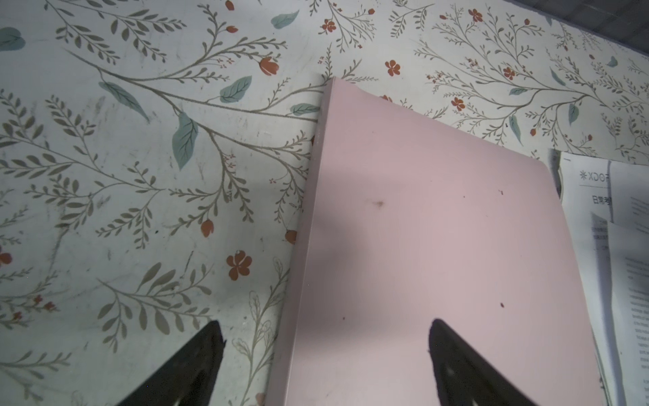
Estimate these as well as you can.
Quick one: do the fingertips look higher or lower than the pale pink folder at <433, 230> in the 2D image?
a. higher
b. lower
b. lower
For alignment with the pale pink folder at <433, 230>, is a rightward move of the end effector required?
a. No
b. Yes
b. Yes
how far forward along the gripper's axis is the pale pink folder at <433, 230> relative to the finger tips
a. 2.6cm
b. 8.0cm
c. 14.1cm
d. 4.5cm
b. 8.0cm
